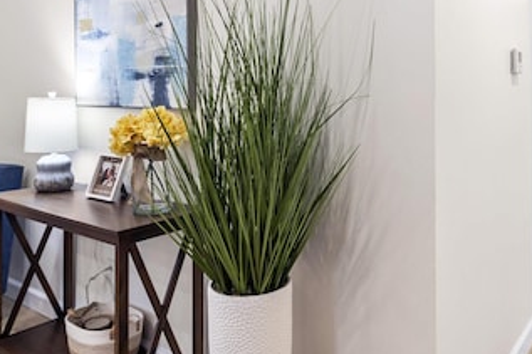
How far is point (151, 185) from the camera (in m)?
1.881
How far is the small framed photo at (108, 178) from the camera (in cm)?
216.8
